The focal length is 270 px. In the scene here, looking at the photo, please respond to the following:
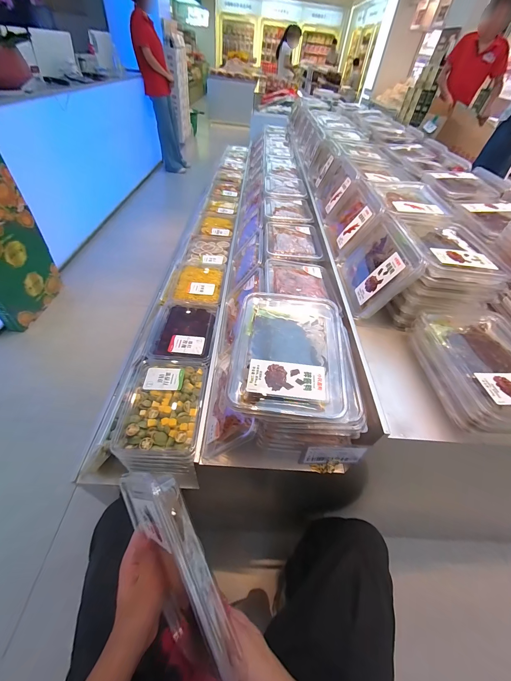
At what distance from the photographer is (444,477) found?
5.424ft

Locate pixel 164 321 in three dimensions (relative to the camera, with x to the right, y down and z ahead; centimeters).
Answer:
(-24.2, -5.0, 71.6)

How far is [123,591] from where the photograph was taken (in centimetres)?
30.8

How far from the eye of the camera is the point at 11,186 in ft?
4.296

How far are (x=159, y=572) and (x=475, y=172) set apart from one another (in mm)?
1265

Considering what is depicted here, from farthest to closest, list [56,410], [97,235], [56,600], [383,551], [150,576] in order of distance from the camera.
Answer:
1. [97,235]
2. [56,410]
3. [56,600]
4. [383,551]
5. [150,576]

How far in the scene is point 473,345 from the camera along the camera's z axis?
426 millimetres

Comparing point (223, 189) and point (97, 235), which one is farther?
point (97, 235)

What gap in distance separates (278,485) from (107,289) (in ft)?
5.377

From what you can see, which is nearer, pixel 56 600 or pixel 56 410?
pixel 56 600

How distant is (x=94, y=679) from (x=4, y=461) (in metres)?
1.310

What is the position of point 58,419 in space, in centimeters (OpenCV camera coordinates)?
(-101.0, 40.7, 138.5)

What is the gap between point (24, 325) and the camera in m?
1.441

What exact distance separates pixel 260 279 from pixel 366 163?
60.1 centimetres

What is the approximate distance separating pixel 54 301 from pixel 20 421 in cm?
69.0

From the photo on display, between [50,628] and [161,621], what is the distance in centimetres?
80.4

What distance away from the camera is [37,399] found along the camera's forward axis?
1.363 m

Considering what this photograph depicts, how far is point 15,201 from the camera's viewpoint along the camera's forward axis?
1.331 meters

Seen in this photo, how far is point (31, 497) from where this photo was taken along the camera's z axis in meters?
1.160

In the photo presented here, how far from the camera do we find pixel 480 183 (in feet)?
2.628

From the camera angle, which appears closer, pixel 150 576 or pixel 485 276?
pixel 150 576

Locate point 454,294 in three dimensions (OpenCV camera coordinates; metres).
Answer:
(0.365, -0.085, 0.494)

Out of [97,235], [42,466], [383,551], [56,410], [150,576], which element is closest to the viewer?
[150,576]
